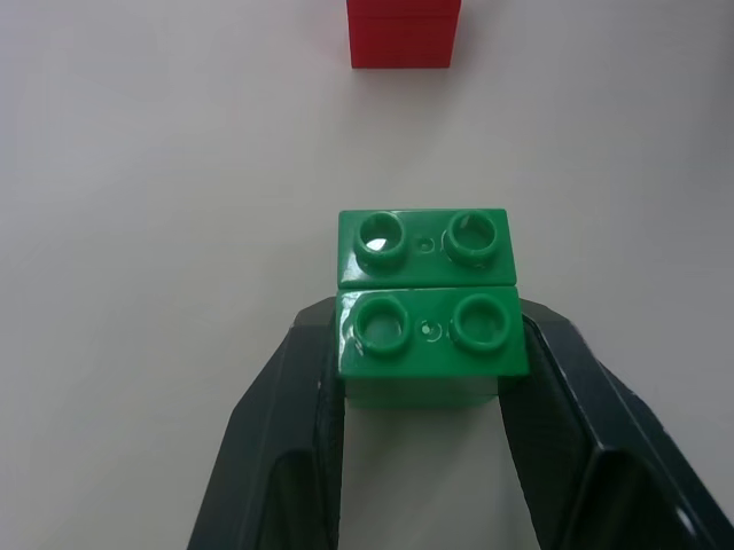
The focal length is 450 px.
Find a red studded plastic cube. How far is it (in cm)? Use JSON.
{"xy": [404, 32], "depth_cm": 13.5}
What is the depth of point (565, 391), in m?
0.07
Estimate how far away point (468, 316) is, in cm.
7.9
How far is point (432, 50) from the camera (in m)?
0.14
